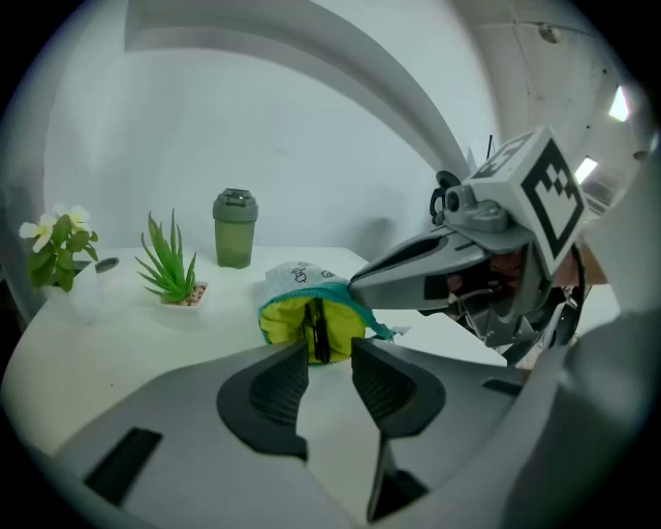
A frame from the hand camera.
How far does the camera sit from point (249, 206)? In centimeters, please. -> 25.6
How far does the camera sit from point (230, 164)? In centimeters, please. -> 35.0
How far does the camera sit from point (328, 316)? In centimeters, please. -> 14.7
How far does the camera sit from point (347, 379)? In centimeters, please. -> 15.0
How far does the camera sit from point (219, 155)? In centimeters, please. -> 32.2
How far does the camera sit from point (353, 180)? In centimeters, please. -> 58.1
